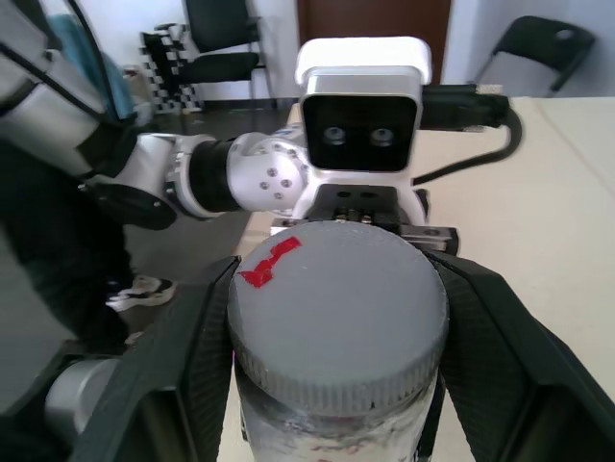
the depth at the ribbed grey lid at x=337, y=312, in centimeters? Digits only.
7.7
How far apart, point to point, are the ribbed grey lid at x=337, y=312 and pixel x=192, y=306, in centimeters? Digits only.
2.9
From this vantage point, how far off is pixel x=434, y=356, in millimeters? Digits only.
74
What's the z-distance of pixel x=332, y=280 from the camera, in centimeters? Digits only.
8.3
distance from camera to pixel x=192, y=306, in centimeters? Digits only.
7.4
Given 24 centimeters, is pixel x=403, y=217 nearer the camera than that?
Yes
